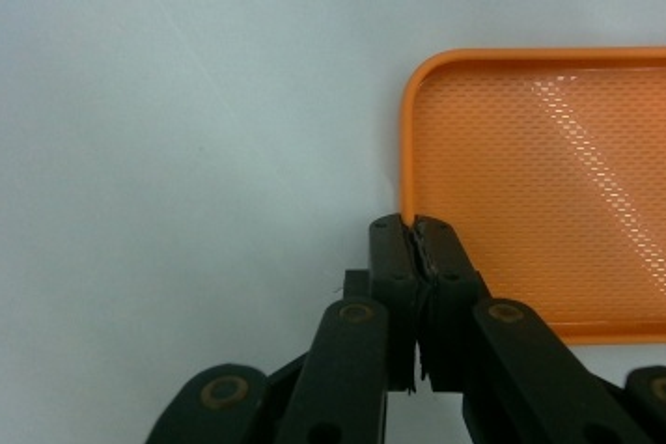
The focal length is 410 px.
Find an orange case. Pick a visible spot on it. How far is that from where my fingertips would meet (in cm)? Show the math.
Where the fingertips would meet: pixel (404, 246), depth ≈ 11.2 cm
Orange case: pixel (586, 153), depth ≈ 10.8 cm
Forward = object depth - fingertip depth = 10.8 - 11.2 = -0.4 cm
Right of the fingertips ≈ 4.9 cm
Down from the fingertips ≈ -2.5 cm
Total distance = sqrt(forward^2 + right^2 + down^2) = sqrt((-0.4)^2 + 4.9^2 + (-2.5)^2) = 5.5 cm
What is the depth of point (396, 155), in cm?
10.9
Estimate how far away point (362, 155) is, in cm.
10.9
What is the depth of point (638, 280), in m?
0.11
